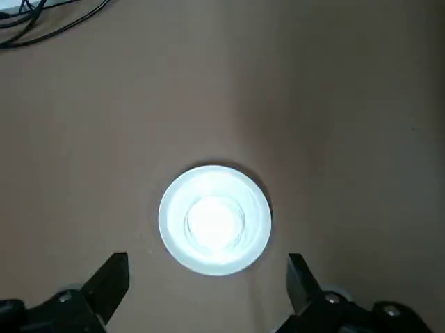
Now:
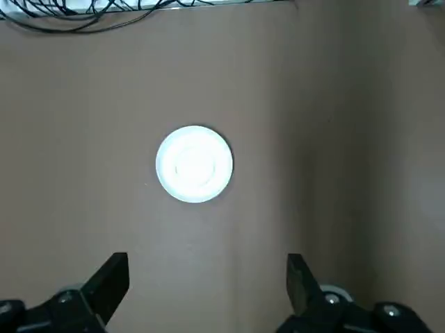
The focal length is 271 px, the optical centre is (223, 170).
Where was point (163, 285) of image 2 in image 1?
out of view
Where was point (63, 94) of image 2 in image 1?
[14, 141]
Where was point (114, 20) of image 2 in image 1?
[61, 18]
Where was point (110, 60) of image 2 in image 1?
[67, 82]
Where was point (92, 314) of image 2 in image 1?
on the gripper
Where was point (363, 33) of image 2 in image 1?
out of view
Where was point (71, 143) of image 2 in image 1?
[40, 208]
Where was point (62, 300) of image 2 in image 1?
on the gripper
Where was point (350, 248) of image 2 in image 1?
out of view
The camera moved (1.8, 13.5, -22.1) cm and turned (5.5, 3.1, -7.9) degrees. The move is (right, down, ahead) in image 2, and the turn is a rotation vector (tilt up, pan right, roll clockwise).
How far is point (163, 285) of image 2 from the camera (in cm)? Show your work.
Same point in image 1: out of view, so can't triangulate
Estimated depth ≈ 67.3 cm
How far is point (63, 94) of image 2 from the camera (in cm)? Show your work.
Same point in image 1: (14, 141)
Lens distortion: small
Corrected for the turn = (14, 141) rotated by (-5.5, -3.1, 7.9) degrees = (-3, 136)
Disparity in x = -3 - 63 = -66 px
Pixels from centre = -3 - 223 = -226 px
Depth = (focal length × move right - pixels from centre × move ahead) / disparity = (271 × 1.8 - (-226) × (-22.1)) / (-66) = (487.8 - 4994.6) / (-66) = -4506.8 / (-66) = 68.3 cm
